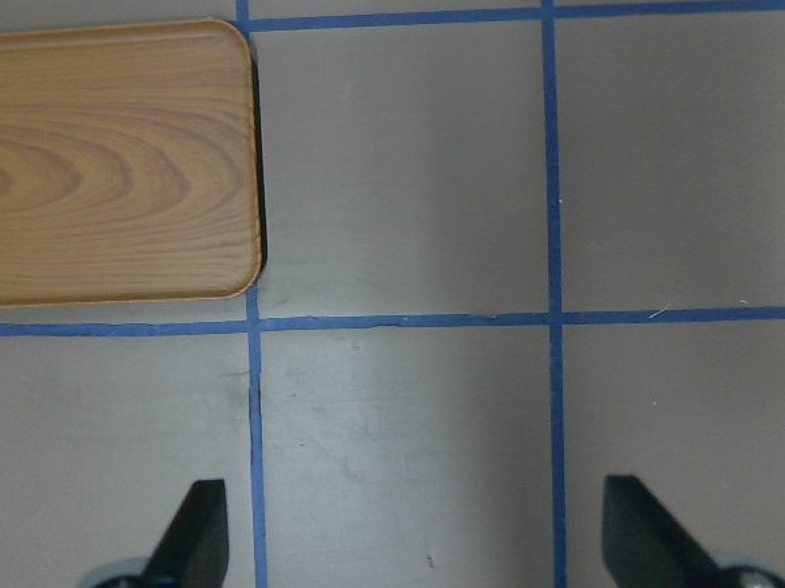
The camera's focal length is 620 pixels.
Prompt: Give the end-effector-frame move to the tray at pixel (x=81, y=162), all three parts. Answer in a sentence.
Response: Move the gripper 24.1 cm left, 10.9 cm up and 35.2 cm forward.

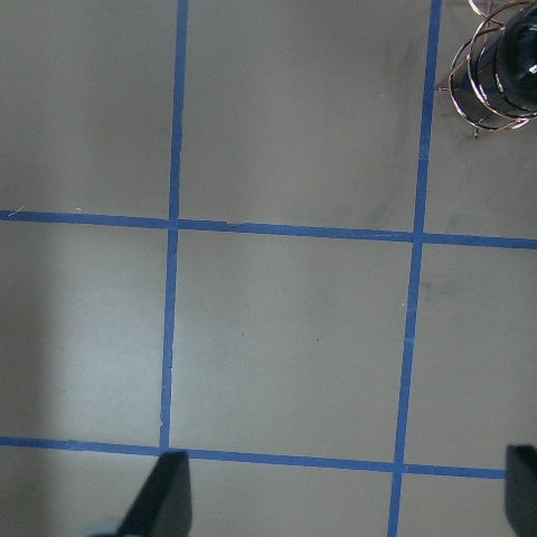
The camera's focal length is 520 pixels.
Prompt: Give the end-effector-frame move to the basket at pixel (x=488, y=101), all three parts. Answer in a sentence.
Response: Move the gripper 12.5 cm right, 16.3 cm up and 24.6 cm forward.

